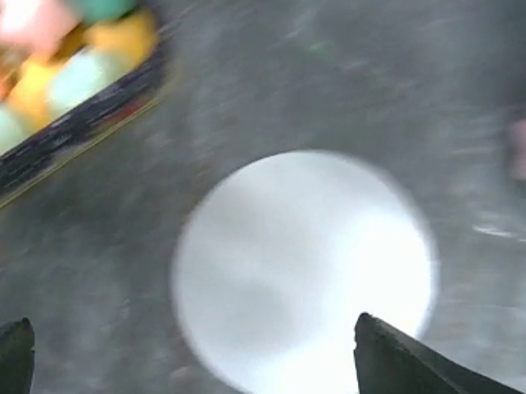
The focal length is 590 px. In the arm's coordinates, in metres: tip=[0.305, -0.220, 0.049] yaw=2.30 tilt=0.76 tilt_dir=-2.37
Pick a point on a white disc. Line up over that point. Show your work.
White disc: pixel (307, 240)
Going straight down, the gripper lands at: (199, 305)
Offset right in the image ≈ 0.034 m
Offset up in the image ≈ 0.020 m
Image right, in the arm's axes = (cos(yaw), sin(yaw)) = (cos(2.30), sin(2.30)) = (-0.666, 0.746)
Image up, in the arm's axes = (-sin(yaw), cos(yaw)) = (-0.746, -0.666)
Move = offset right × image right + offset up × image up = 0.034 × (-0.666, 0.746) + 0.020 × (-0.746, -0.666) = (-0.038, 0.012) m
Goal = tip + move = (0.305, -0.220) + (-0.038, 0.012) = (0.267, -0.208) m
Length of the move = √((-0.038)² + 0.012²) = 0.040 m
Lined up before moving (within 0.02 m)? 0.040 ≥ 0.02, so no
